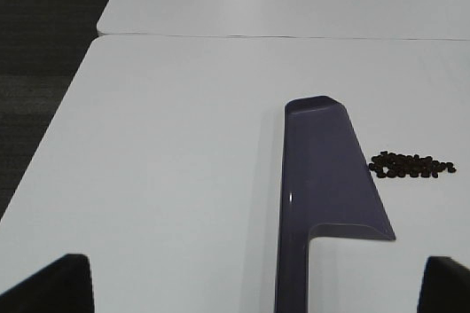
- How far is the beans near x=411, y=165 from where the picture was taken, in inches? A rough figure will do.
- 20 inches.
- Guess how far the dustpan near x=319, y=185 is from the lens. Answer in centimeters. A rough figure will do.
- 47 centimeters.
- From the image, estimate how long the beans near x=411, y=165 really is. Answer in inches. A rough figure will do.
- 4 inches.
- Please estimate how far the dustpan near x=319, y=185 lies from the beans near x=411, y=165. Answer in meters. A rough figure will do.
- 0.12 meters.
